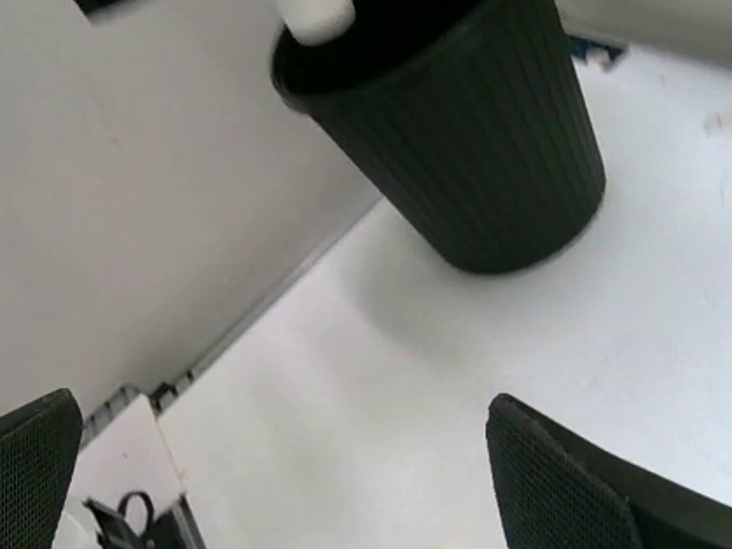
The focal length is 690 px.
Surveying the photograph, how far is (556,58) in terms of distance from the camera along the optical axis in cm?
54.6

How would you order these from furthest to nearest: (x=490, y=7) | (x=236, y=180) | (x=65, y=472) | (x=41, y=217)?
1. (x=236, y=180)
2. (x=41, y=217)
3. (x=490, y=7)
4. (x=65, y=472)

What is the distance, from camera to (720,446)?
49.3cm

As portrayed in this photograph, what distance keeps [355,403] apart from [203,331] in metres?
0.32

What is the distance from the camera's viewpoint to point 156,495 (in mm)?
745

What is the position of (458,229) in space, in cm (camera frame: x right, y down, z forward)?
(8.3, -4.0, 63.6)

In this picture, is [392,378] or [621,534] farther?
[392,378]

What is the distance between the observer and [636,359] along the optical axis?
1.847 feet

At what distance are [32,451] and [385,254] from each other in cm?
68.0

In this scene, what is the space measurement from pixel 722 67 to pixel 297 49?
406mm

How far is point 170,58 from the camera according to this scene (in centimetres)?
73.4

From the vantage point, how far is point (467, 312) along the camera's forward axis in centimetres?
68.1

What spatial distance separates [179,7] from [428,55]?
14.33 inches

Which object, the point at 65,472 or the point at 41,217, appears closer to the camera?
the point at 65,472

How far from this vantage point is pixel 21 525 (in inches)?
4.45

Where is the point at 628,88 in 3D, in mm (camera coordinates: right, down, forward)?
(268, -190, 741)

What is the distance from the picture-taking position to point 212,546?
0.68 m
